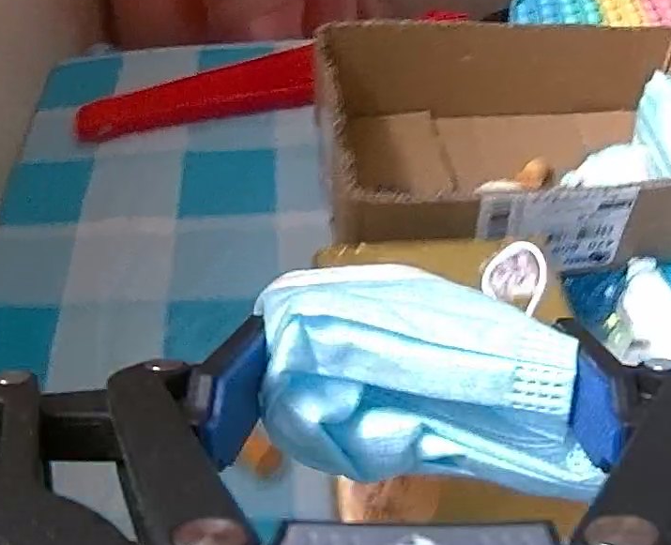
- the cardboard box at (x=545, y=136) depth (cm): 41.2
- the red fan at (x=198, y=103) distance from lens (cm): 42.8
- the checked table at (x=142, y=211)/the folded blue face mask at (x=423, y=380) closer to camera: folded blue face mask
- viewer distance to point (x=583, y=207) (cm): 30.0
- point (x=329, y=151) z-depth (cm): 32.9
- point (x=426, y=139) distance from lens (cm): 40.0
